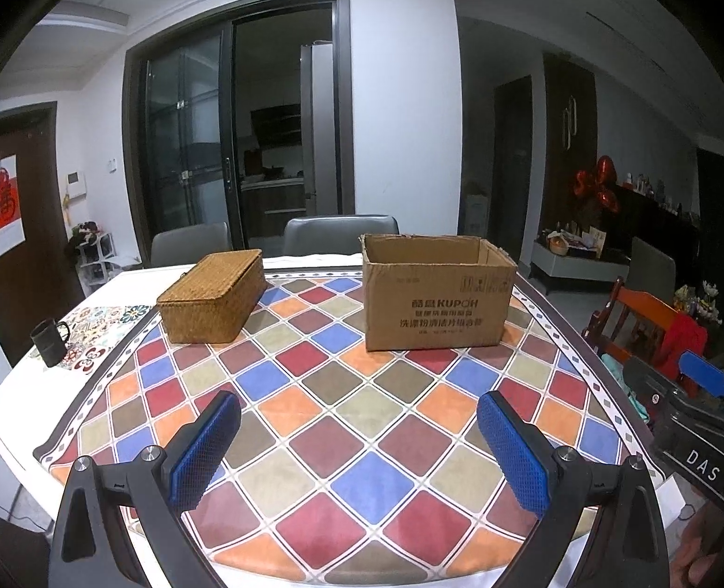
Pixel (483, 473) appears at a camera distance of 9.9in.
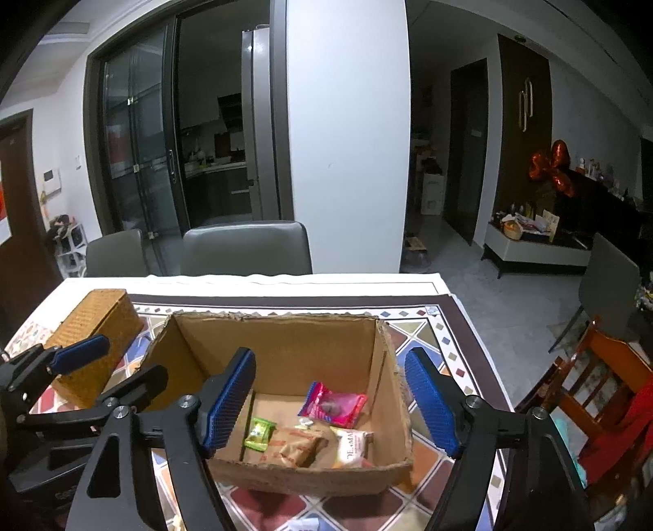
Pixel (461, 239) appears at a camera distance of 102.3in.
